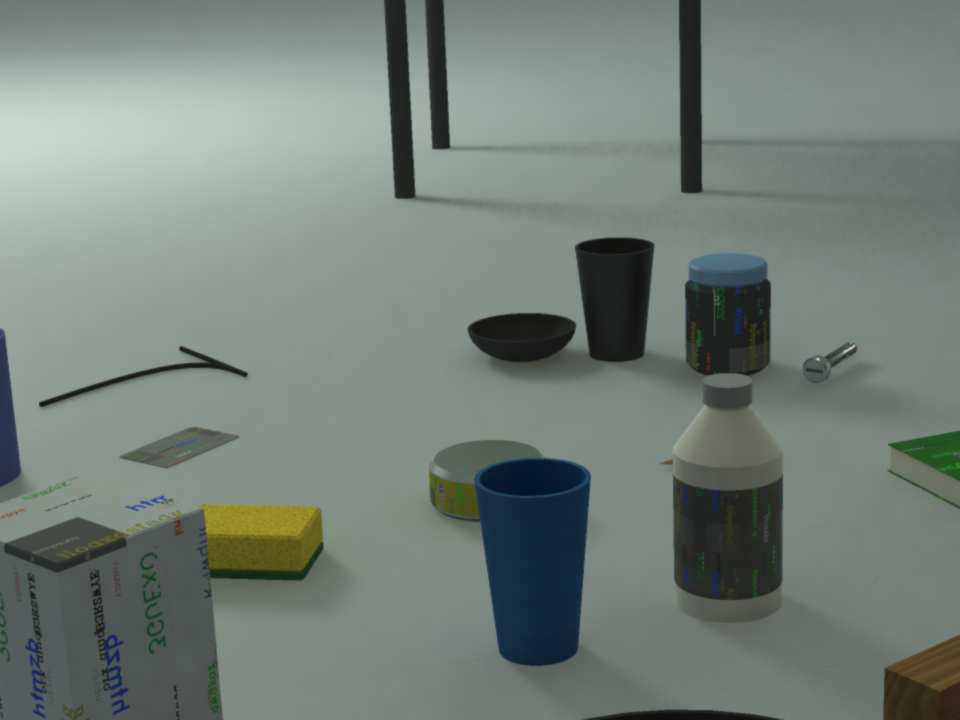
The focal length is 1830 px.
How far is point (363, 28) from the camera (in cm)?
456.5
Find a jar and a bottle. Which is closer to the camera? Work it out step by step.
Jar: at (728, 314), depth ≈ 157.7 cm
Bottle: at (728, 508), depth ≈ 109.1 cm
Comparison: 109.1 < 157.7
Answer: bottle
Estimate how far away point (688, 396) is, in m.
1.550
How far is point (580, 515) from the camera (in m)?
1.045
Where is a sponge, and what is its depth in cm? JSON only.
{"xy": [262, 541], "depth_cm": 119.7}
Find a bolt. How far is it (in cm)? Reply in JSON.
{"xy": [823, 366], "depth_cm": 156.2}
